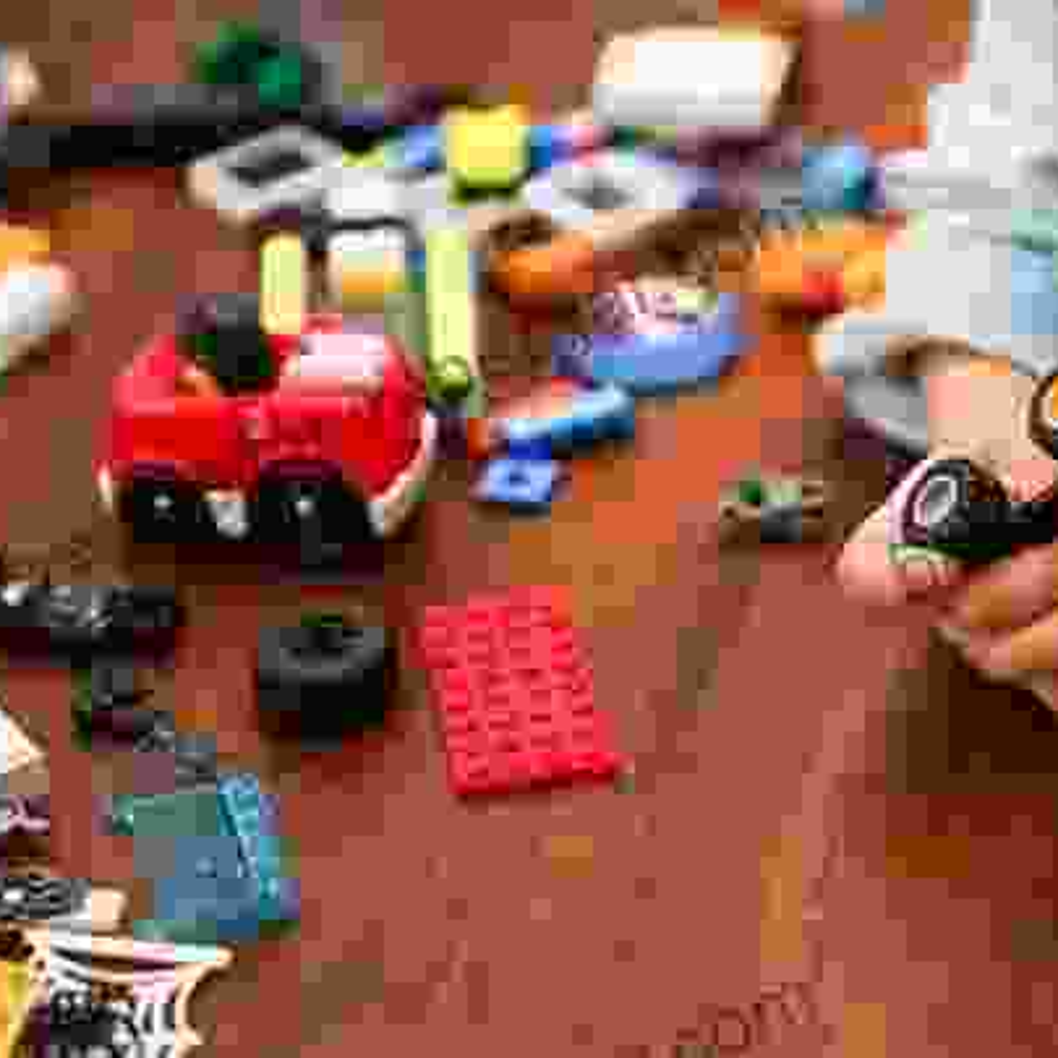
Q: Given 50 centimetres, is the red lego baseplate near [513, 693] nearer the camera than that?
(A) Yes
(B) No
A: (B) No
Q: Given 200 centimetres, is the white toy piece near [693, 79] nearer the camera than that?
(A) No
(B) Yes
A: (B) Yes
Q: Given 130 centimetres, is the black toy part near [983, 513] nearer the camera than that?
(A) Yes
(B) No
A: (A) Yes
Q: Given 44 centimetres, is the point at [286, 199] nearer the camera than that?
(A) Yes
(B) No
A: (B) No
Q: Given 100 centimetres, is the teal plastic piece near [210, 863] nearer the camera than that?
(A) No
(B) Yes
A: (B) Yes
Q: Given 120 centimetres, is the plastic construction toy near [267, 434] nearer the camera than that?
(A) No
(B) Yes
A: (B) Yes
